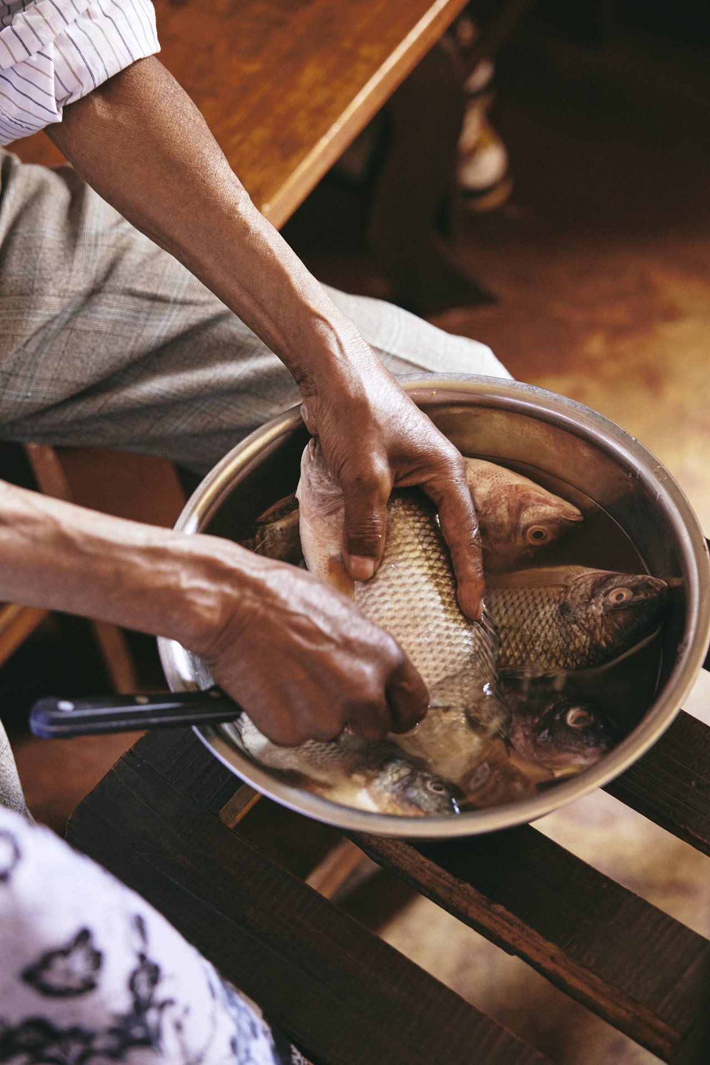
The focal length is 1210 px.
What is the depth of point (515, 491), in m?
0.864
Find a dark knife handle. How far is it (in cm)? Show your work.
Location: (130, 713)
Endpoints: (30, 719), (238, 706)
Size in the image = √((238 − 30)² + (719 − 706)²) = 208 px
Actual size ≈ 11.5 cm
Depth = focal length × actual size ÷ size in the image = 1210 × 11.5 ÷ 208 = 66.9 cm
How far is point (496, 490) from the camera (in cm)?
86.4
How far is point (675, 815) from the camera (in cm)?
76.3
